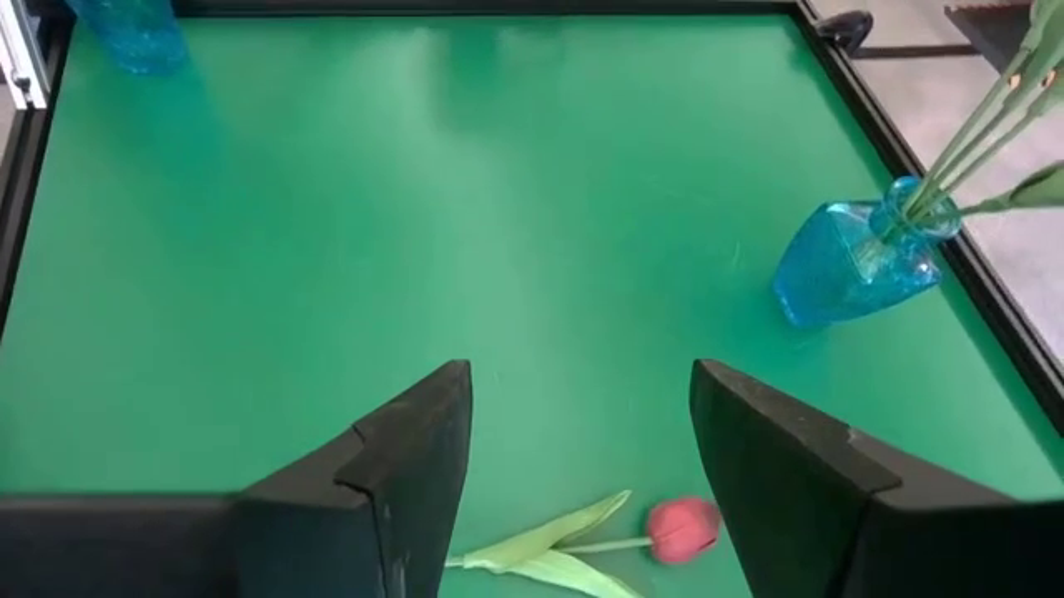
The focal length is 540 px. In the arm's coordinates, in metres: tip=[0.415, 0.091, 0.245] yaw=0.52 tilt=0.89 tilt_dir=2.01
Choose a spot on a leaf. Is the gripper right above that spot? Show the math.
Leaf: at (504, 555)
Spot straight below the gripper: (504, 531)
Offset right in the picture ≈ 0.000 m
Offset up in the picture ≈ -0.014 m
Picture right, in the arm's axes = (cos(yaw), sin(yaw)) = (cos(0.52), sin(0.52)) = (0.868, 0.497)
Picture up, in the arm's axes = (-sin(yaw), cos(yaw)) = (-0.497, 0.868)
Move = offset right * picture right + offset up * picture up = 0.000 * (0.868, 0.497) + (-0.014) * (-0.497, 0.868) = (0.007, -0.012) m
Target = tip + move = (0.415, 0.091) + (0.007, -0.012) = (0.422, 0.079) m
Distance to move = sqrt(0.007^2 + (-0.012)^2) = 0.014 m
Lined up (within 0.02 m)? 0.014 < 0.02, so yes
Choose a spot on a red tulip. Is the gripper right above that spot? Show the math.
Red tulip: at (685, 520)
Spot straight below the gripper: (504, 531)
Offset right in the picture ≈ 0.106 m
Offset up in the picture ≈ 0.005 m
Picture right, in the arm's axes = (cos(yaw), sin(yaw)) = (cos(0.52), sin(0.52)) = (0.868, 0.497)
Picture up, in the arm's axes = (-sin(yaw), cos(yaw)) = (-0.497, 0.868)
Move = offset right * picture right + offset up * picture up = 0.106 * (0.868, 0.497) + 0.005 * (-0.497, 0.868) = (0.090, 0.057) m
Target = tip + move = (0.415, 0.091) + (0.090, 0.057) = (0.505, 0.148) m
Distance to move = sqrt(0.090^2 + 0.057^2) = 0.107 m
Lined up (within 0.02 m)? 0.107 >= 0.02, so no
